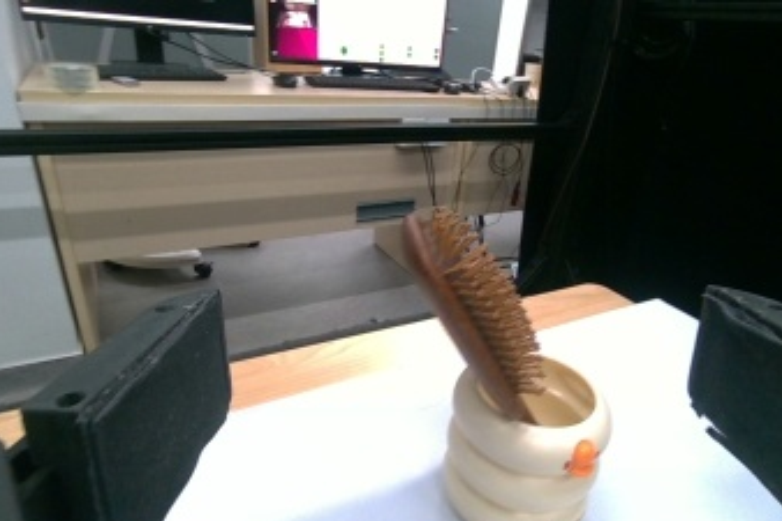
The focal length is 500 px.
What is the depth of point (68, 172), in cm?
118.1
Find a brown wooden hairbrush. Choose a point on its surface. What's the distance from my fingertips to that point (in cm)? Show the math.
Where the fingertips would meet: pixel (452, 306), depth ≈ 11.2 cm
Brown wooden hairbrush: pixel (470, 295), depth ≈ 25.1 cm
Ahead = object depth - fingertip depth = 25.1 - 11.2 = 13.9 cm
Right of the fingertips ≈ 2.3 cm
Down from the fingertips ≈ 0.3 cm
Distance = √(ahead² + right² + down²) = √(13.9² + 2.3² + 0.3²) = 14.1 cm
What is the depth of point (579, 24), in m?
1.341
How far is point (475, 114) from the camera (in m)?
1.620
